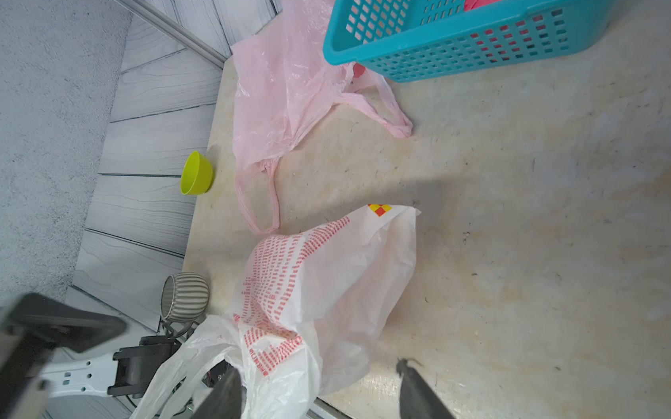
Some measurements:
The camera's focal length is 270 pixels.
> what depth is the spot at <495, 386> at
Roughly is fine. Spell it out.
Two hundred twenty-three millimetres
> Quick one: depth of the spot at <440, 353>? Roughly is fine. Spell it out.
Two hundred fifty-five millimetres
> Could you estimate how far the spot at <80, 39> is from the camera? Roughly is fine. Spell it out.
Six hundred four millimetres
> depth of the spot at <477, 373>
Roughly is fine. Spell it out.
Two hundred thirty-three millimetres
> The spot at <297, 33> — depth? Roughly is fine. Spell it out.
Four hundred forty-six millimetres
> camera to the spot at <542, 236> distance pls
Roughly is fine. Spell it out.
Two hundred twenty-five millimetres
